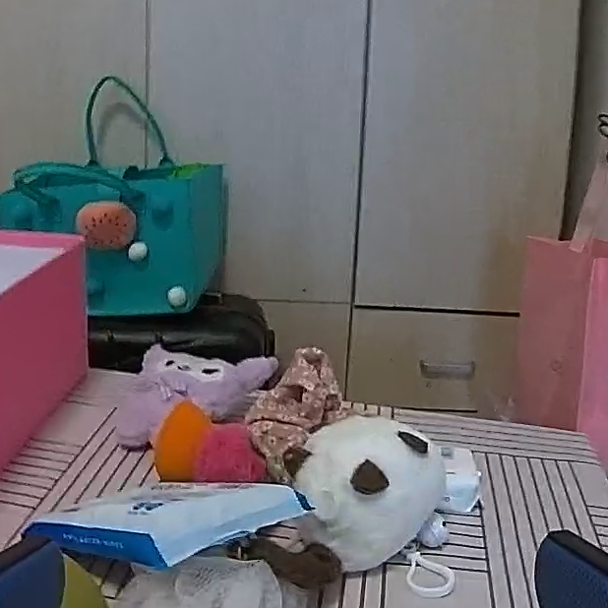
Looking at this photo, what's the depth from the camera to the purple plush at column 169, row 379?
49.0 centimetres
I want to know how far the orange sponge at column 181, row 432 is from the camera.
40.7 centimetres
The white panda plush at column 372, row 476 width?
7.9 centimetres
